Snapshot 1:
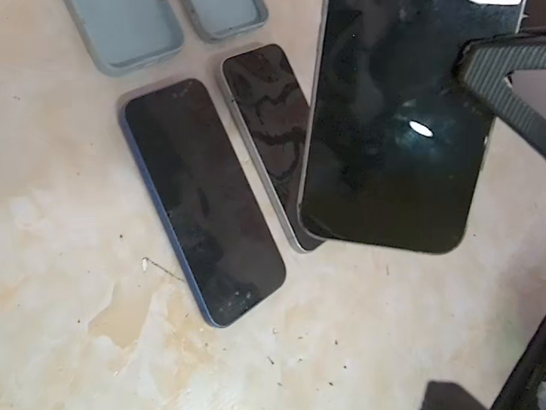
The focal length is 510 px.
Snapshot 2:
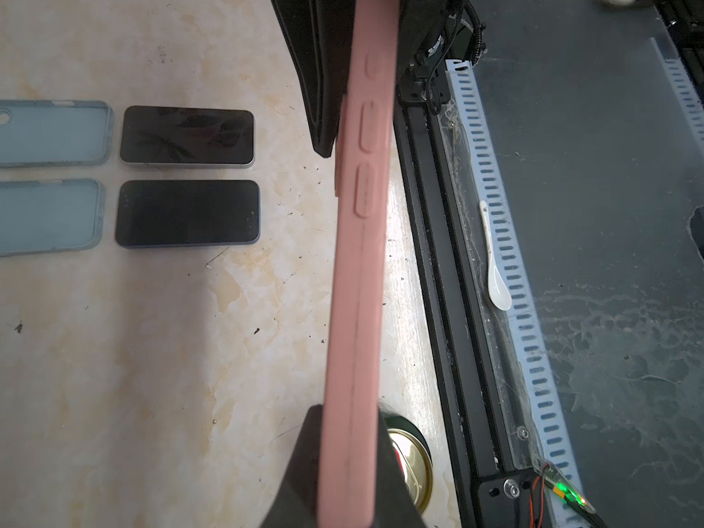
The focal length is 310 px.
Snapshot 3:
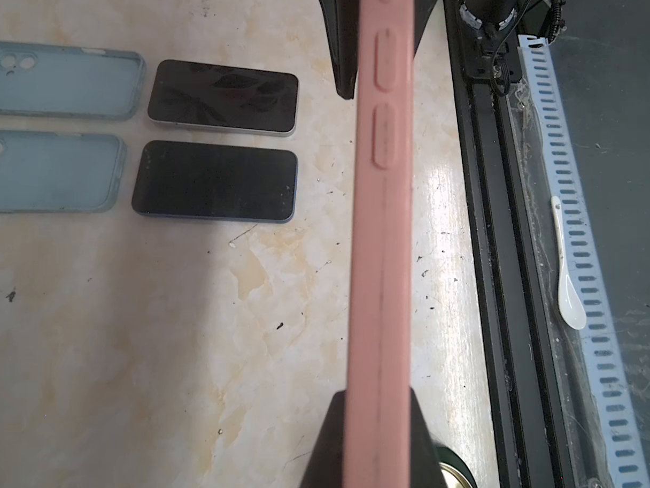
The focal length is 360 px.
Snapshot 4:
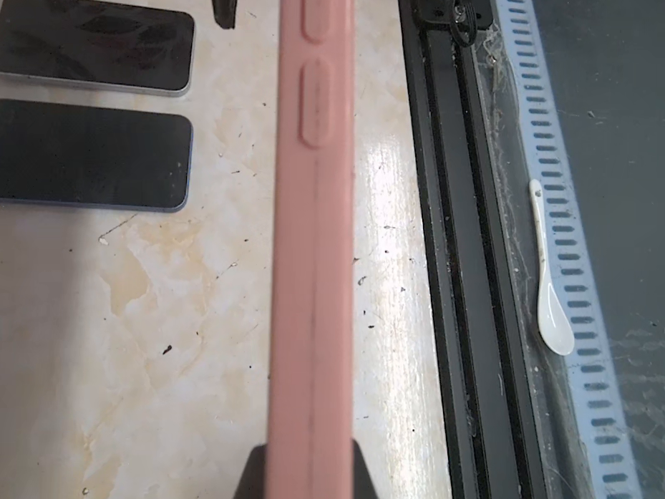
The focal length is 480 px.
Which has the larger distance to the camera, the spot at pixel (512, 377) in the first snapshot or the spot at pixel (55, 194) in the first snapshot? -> spot at pixel (512, 377) in the first snapshot
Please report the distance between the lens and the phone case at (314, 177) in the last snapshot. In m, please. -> 0.06
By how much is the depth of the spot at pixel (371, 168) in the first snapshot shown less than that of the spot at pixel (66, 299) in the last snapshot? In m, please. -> 0.08
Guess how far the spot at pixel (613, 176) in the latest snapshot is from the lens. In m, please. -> 0.42
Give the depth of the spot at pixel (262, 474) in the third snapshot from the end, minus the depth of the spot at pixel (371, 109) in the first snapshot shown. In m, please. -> 0.07
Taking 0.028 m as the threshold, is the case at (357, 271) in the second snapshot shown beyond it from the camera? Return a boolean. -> True
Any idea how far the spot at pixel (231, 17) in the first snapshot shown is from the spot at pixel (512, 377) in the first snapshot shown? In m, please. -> 0.38
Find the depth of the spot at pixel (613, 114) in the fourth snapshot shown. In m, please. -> 0.44
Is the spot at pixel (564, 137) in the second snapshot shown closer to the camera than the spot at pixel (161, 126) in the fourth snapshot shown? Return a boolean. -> False
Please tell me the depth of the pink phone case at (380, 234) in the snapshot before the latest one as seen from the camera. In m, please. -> 0.06
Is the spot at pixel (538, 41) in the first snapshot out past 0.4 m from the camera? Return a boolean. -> False
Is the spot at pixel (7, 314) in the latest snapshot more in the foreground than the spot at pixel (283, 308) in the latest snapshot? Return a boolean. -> False
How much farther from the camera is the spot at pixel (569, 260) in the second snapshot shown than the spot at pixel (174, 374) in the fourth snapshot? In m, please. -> 0.08
